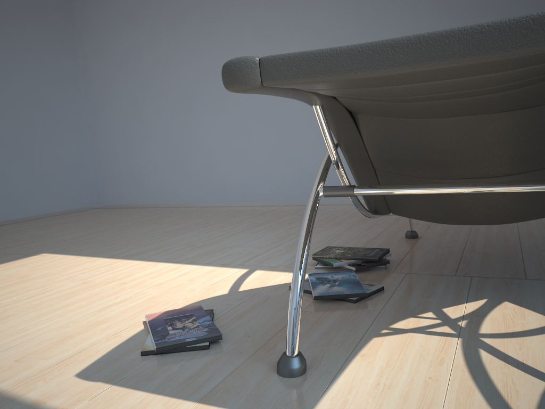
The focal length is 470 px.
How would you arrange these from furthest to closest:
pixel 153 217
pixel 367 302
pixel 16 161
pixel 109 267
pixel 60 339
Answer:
1. pixel 16 161
2. pixel 153 217
3. pixel 109 267
4. pixel 367 302
5. pixel 60 339

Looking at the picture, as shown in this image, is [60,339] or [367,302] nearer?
[60,339]

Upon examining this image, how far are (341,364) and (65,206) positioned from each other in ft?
16.4

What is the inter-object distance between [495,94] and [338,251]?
4.35ft

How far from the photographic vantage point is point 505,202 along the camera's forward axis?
1.42m

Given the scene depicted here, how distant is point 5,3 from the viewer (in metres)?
4.84

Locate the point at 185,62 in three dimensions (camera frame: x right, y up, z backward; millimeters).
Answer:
(-927, 1511, -5029)

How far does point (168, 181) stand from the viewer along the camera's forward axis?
17.5 feet

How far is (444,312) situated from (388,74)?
1062mm

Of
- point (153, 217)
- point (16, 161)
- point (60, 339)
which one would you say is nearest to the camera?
point (60, 339)

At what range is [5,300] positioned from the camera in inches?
78.4

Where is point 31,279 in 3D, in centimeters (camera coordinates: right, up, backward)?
(-119, -37, -233)

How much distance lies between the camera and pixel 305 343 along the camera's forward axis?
1331 mm

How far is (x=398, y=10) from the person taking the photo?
13.2 feet

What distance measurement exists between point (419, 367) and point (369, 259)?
3.01 ft

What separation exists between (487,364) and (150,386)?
0.81 meters

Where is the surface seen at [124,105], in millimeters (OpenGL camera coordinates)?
(-1717, 1144, -5468)

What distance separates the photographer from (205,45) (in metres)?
4.89

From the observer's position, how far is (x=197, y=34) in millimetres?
4923

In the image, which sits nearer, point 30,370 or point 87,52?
point 30,370

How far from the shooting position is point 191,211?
4.84 meters

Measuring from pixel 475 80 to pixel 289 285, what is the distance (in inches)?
51.5

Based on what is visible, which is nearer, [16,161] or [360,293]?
[360,293]
